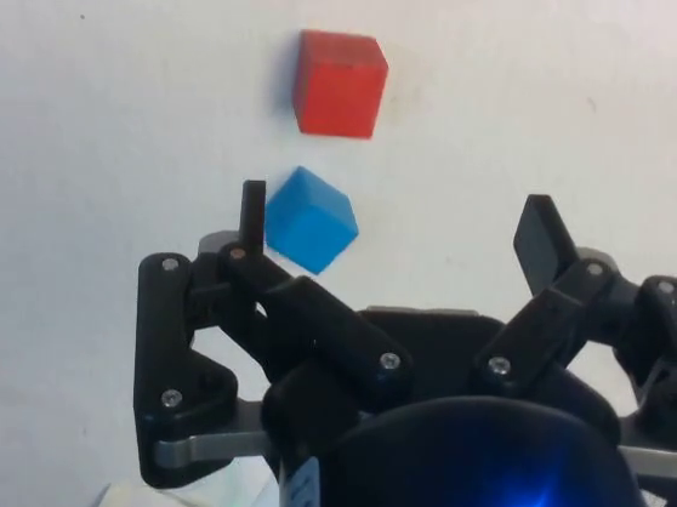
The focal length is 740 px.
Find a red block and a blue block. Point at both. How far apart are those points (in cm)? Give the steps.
Red block: pixel (343, 67), depth ≈ 45.2 cm
Blue block: pixel (311, 227), depth ≈ 53.0 cm
Gap across the image ≈ 9.1 cm
Depth gap = 53.0 - 45.2 = 7.8 cm
Straight-line distance = sqrt(gap across the image^2 + depth gap^2) = sqrt(9.1^2 + 7.8^2) = 12.0 cm
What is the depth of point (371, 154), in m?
0.553
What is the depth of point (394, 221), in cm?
59.6
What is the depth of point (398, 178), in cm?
57.0
